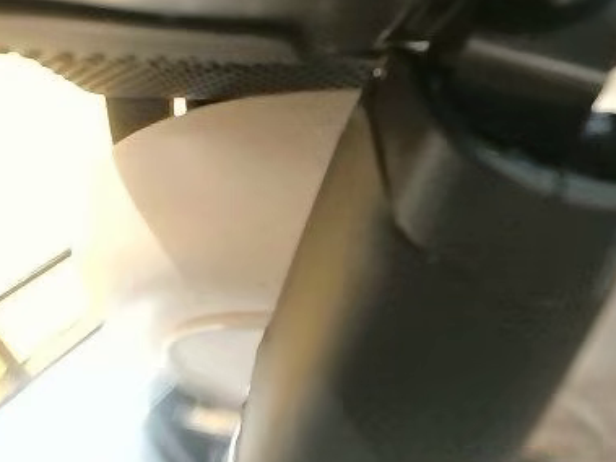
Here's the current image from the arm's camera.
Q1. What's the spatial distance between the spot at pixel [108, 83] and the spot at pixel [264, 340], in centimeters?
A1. Roughly 4.6 centimeters in a straight line.

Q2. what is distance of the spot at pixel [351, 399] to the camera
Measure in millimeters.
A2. Maybe 69 millimeters.

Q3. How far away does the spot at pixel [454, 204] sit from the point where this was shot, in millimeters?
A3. Approximately 54 millimeters.

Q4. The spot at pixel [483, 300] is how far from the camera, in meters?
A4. Close to 0.060 meters.

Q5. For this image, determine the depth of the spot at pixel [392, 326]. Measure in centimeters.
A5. I'd estimate 6.2 centimeters.

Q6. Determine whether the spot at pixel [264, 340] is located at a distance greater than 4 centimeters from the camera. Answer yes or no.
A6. yes

